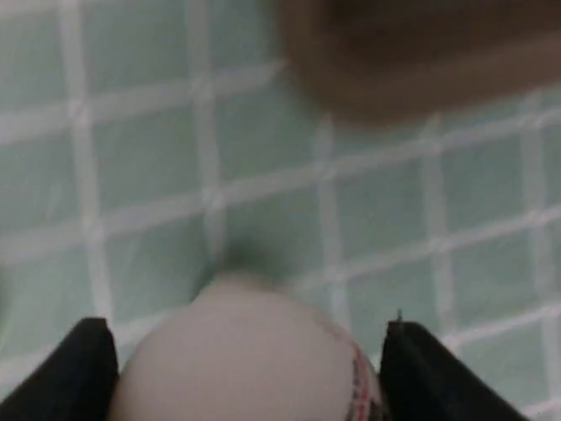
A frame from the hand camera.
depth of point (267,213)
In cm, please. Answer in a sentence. It's about 27.7cm away.
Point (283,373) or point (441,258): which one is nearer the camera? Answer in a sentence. I'd say point (283,373).
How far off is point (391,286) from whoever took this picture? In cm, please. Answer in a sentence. The depth is 29.6cm.
